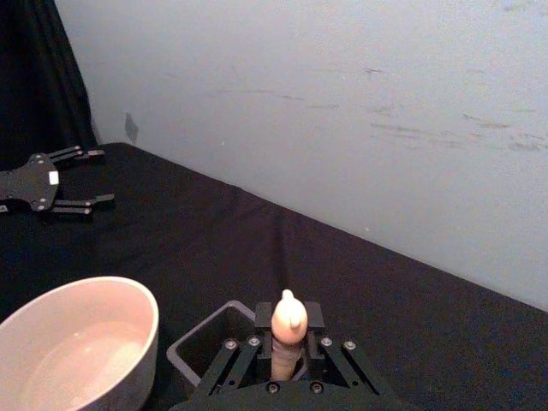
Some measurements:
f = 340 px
Comparing the surface at (x=184, y=357) with the surface at (x=239, y=276), the object at greater depth is the surface at (x=239, y=276).
Looking at the surface at (x=460, y=107) and the surface at (x=57, y=29), the camera sits closer to the surface at (x=460, y=107).
From the lens, the surface at (x=451, y=371) is about 295 mm away.
The distance between the camera and the surface at (x=325, y=68) comes out to 407 mm.
In camera coordinates, the surface at (x=378, y=81) has a depth of 371 mm.
The surface at (x=57, y=29) and the surface at (x=451, y=371) are 1020 mm apart.
